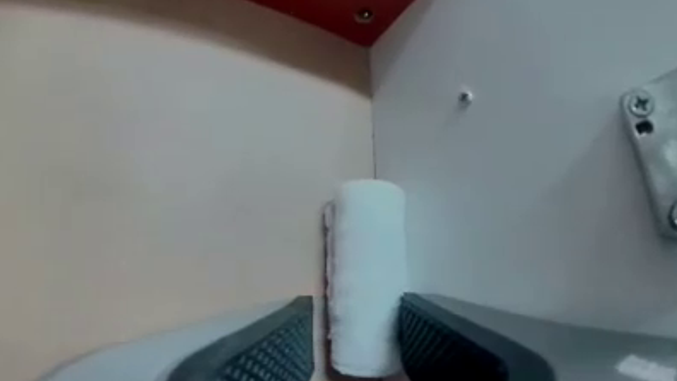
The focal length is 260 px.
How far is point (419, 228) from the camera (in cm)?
10.9
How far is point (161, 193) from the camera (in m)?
0.087
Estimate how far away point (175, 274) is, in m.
0.082
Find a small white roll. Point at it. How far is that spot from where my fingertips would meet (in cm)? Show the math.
Where the fingertips would meet: at (373, 289), depth ≈ 11.0 cm
Small white roll: at (366, 252), depth ≈ 10.2 cm
Ahead = object depth - fingertip depth = 10.2 - 11.0 = -0.8 cm
Right of the fingertips ≈ -0.4 cm
Down from the fingertips ≈ -2.0 cm
Total distance = sqrt(ahead^2 + right^2 + down^2) = sqrt((-0.8)^2 + (-0.4)^2 + (-2.0)^2) = 2.2 cm
